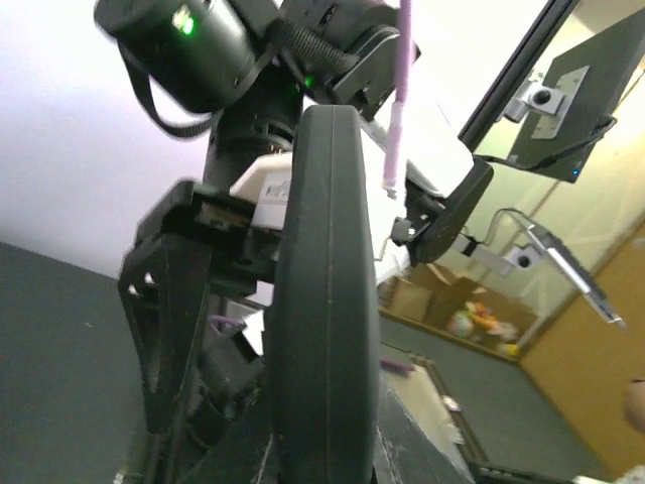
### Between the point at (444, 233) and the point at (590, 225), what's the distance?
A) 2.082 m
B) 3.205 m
B) 3.205 m

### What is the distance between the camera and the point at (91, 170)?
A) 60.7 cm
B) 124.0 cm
A) 60.7 cm

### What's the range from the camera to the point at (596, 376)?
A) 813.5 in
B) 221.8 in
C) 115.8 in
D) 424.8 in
C) 115.8 in

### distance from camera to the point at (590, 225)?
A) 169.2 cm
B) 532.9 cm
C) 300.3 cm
C) 300.3 cm

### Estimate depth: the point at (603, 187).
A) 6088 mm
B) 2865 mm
B) 2865 mm

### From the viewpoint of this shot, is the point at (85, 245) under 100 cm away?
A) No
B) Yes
B) Yes

